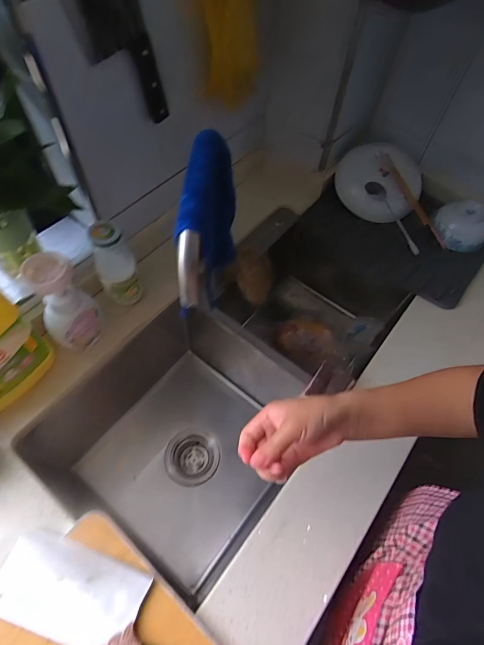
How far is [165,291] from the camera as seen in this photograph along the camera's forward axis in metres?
0.687

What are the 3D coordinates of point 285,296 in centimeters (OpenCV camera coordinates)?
(11.5, -6.9, 99.5)

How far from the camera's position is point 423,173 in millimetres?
846

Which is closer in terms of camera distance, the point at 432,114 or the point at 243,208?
the point at 432,114

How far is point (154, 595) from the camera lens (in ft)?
1.489

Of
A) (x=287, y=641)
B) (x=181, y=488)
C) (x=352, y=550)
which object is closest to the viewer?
(x=287, y=641)

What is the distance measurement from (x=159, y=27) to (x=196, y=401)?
2.429 ft

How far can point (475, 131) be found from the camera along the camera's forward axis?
2.422ft

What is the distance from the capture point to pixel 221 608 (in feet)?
1.523

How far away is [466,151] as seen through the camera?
777mm

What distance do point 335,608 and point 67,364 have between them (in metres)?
0.552

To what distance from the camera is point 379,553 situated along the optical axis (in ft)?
1.629

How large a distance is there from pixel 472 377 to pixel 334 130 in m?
0.574

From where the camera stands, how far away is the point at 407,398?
0.410 metres

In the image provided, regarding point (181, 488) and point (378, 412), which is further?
point (181, 488)

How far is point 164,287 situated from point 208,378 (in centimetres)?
29.6

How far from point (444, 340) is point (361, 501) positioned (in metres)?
0.323

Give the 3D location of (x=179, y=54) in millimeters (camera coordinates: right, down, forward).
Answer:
(-116, -500, 698)

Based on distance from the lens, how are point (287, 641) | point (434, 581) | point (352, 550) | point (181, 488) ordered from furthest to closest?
point (181, 488) → point (352, 550) → point (287, 641) → point (434, 581)

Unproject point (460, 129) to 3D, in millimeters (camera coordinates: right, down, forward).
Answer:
(436, -386, 746)

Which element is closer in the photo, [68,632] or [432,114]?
[68,632]

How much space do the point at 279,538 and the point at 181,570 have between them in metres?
0.265

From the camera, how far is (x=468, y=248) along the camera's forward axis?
0.784 metres
